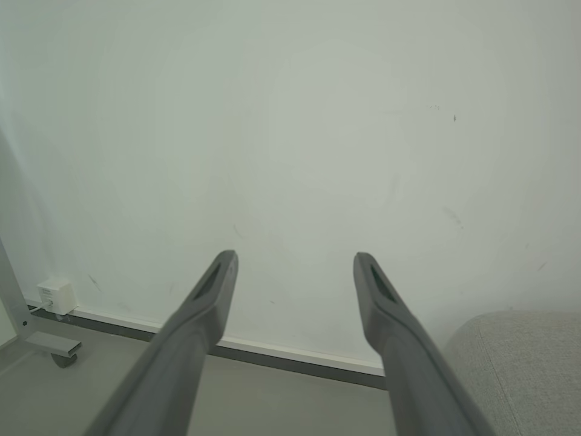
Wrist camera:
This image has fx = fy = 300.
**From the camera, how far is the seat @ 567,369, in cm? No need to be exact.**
28 cm.

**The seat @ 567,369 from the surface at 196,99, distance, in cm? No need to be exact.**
It's about 69 cm.

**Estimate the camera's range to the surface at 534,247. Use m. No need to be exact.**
It's roughly 0.49 m from the lens.

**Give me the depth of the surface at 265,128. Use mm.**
The surface at 265,128 sits about 570 mm away.

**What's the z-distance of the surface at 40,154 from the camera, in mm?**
I'd estimate 755 mm.

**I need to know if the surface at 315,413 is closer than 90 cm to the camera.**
Yes.

